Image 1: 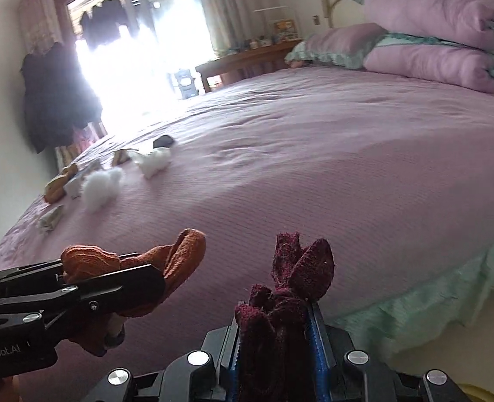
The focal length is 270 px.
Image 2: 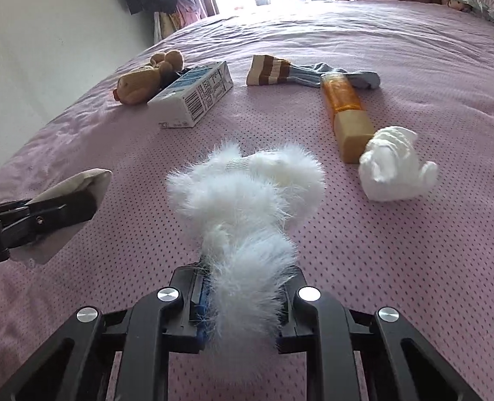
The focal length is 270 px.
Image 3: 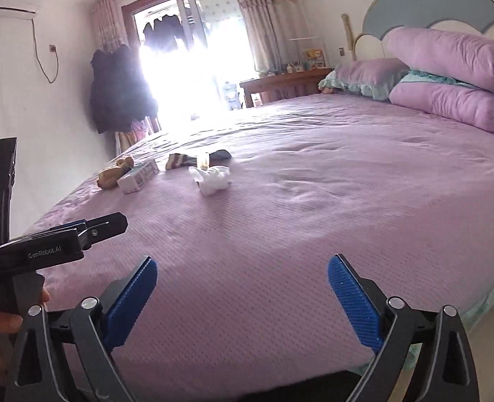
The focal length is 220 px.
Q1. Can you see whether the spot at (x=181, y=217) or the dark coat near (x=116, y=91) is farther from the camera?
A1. dark coat near (x=116, y=91)

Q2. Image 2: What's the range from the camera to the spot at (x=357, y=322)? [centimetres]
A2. 7

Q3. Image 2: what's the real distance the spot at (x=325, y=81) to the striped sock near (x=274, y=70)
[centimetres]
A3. 10

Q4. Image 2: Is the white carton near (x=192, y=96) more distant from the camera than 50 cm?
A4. Nope.

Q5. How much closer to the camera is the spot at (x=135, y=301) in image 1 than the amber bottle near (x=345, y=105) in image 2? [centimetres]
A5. 9

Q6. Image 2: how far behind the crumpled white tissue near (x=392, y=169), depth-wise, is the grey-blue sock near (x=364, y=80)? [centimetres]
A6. 11

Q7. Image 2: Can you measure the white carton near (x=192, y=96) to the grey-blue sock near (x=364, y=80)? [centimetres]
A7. 19

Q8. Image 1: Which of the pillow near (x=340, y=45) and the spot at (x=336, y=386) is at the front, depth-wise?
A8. spot at (x=336, y=386)

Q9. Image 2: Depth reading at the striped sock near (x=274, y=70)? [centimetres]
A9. 32

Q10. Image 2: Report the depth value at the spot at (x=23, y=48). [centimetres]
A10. 86

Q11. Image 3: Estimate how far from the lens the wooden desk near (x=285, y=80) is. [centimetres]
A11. 199

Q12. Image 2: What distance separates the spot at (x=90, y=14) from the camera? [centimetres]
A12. 124

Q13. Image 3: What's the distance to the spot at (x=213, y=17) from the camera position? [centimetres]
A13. 221

